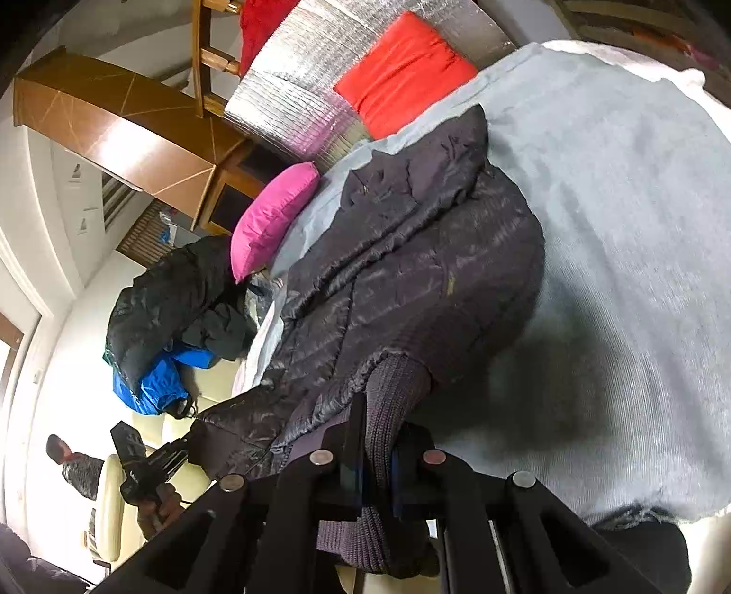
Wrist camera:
1. Report the depth value at the surface at (334, 296).
roughly 46.3 cm
2. So how far away from us is the surface at (185, 184) in this picture?
roughly 104.7 cm
3. Is the gap between the camera and the surface at (204, 130) smaller than 55 cm?
no
4. Which would the camera see as farther away: the surface at (551, 403) or the surface at (402, 438)?
the surface at (551, 403)
5. Measure the surface at (204, 130) to the surface at (280, 485), straight line.
roughly 138.0 cm
